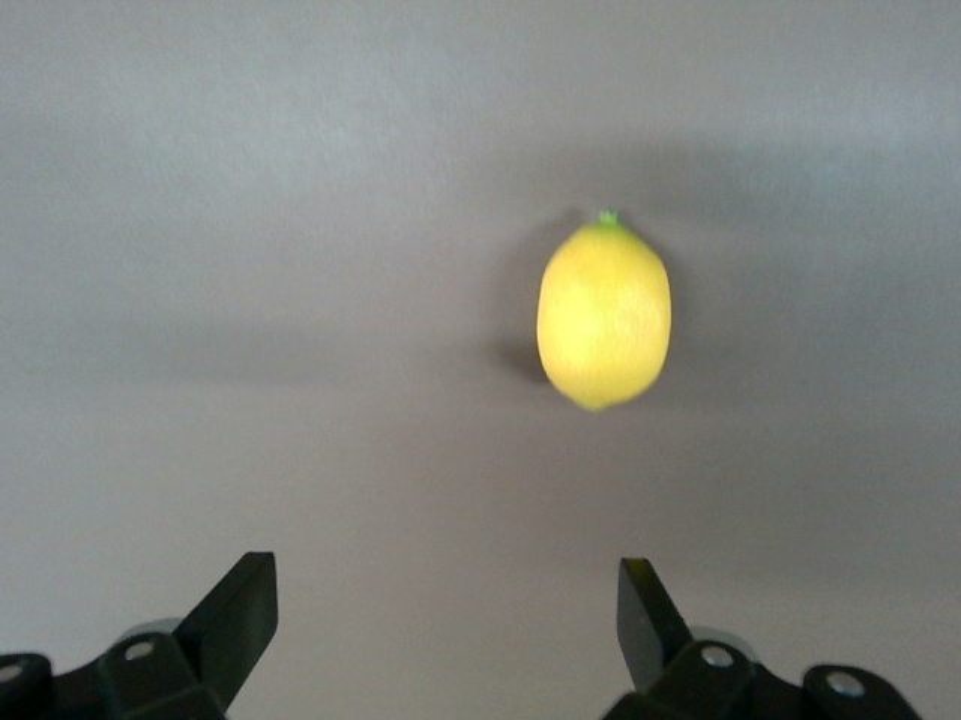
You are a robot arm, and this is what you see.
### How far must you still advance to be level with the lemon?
Around 0.10 m forward.

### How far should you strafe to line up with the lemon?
Should be 0.06 m right.

